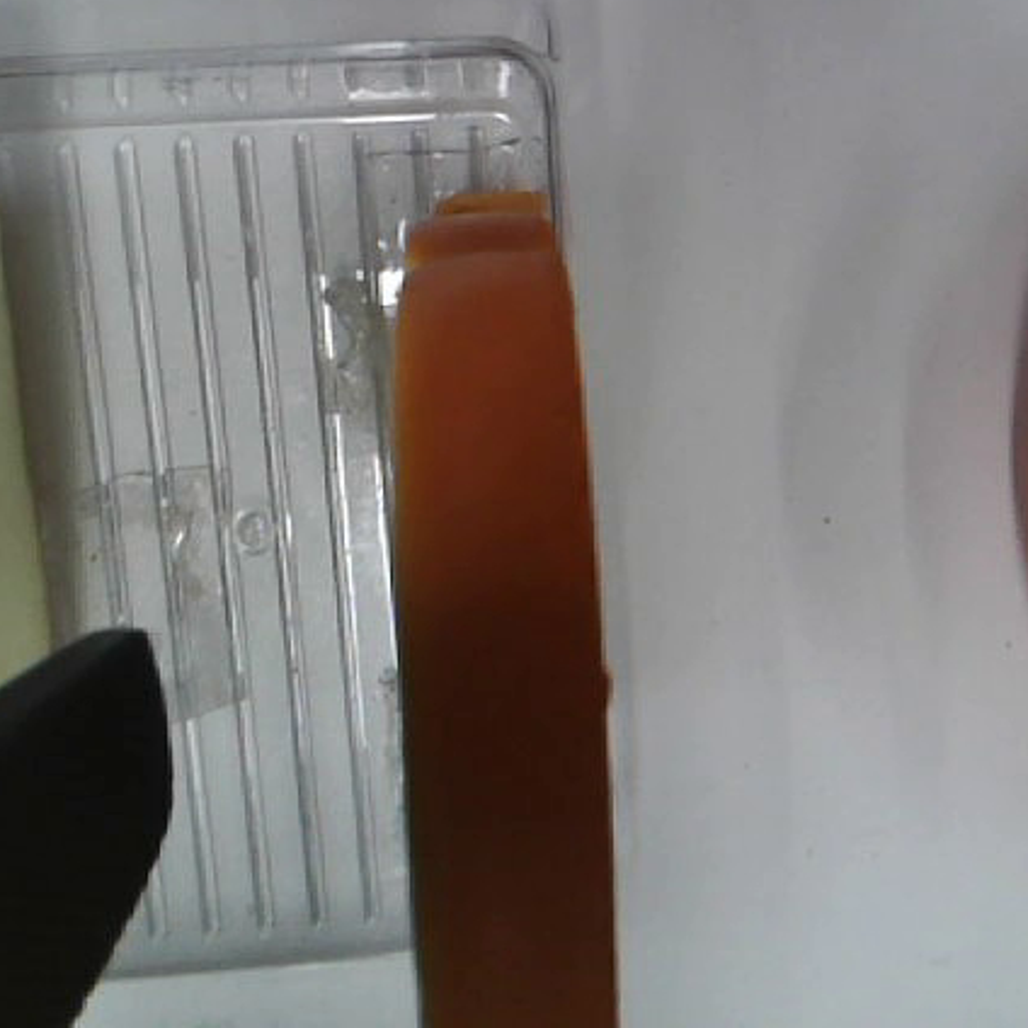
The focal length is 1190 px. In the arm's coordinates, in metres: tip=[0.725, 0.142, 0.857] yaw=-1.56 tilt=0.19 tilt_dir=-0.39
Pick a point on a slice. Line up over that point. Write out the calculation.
Slice: pixel (493, 512)
Going straight down, the gripper lands at: (642, 707)
Error right in the image ≈ -0.014 m
Error up in the image ≈ 0.023 m
Image right, in the arm's axes = (cos(yaw), sin(yaw)) = (cos(-1.56), sin(-1.56)) = (0.011, -1.000)
Image up, in the arm's axes = (-sin(yaw), cos(yaw)) = (1.000, 0.011)
Move = error right · image right + error up · image up = -0.014 · (0.011, -1.000) + 0.023 · (1.000, 0.011) = (0.023, 0.014) m
Target = tip + move = (0.725, 0.142) + (0.023, 0.014) = (0.748, 0.156) m
Length of the move = √(0.023² + 0.014²) = 0.027 m
Lined up already (within 0.02 m)? 0.027 ≥ 0.02, so no
